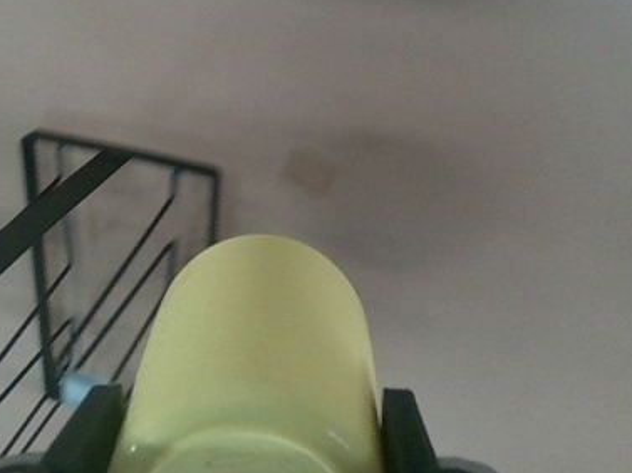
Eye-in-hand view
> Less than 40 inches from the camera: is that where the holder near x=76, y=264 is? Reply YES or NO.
YES
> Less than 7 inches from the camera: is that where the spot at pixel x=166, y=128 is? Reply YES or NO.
NO
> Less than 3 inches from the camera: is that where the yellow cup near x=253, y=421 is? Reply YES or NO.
NO
